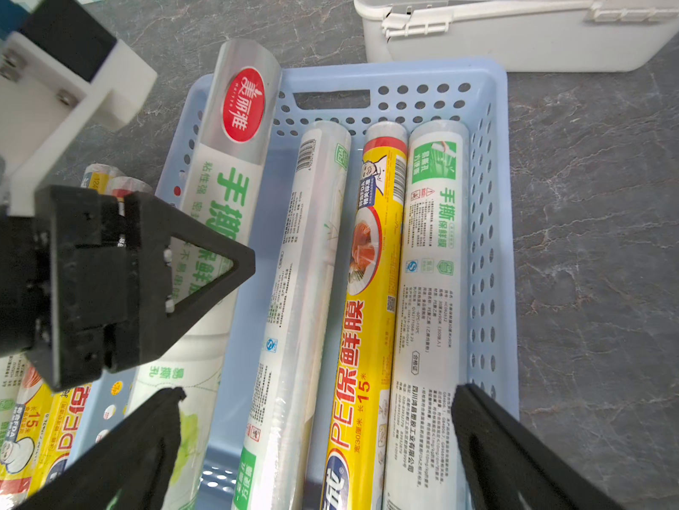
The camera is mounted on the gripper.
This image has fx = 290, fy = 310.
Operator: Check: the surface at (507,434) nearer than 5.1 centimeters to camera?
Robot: No
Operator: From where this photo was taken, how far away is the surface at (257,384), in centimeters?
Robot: 21.1
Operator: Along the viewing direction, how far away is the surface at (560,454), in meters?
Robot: 0.213
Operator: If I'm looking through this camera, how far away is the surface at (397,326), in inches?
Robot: 8.5
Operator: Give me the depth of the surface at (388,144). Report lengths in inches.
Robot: 9.9
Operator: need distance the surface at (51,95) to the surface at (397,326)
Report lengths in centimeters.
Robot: 22.8
